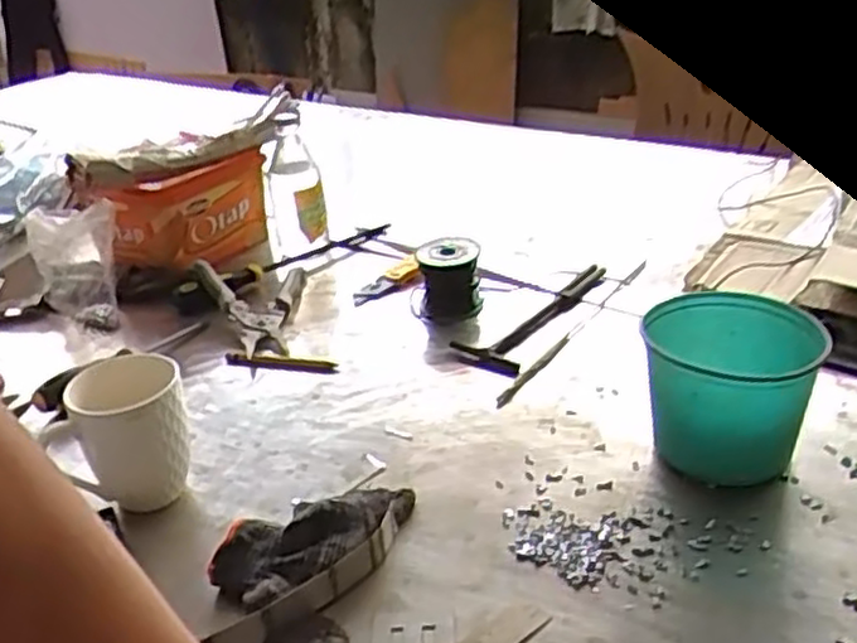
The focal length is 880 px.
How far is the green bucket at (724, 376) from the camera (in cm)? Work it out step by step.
Opposite edges: (736, 292), (736, 486)
True size ≈ 15.1 cm
Size in the image = 486 - 292 = 194 px
Depth = focal length * true size / size in the image = 880 * 15.1 / 194 = 68.5 cm
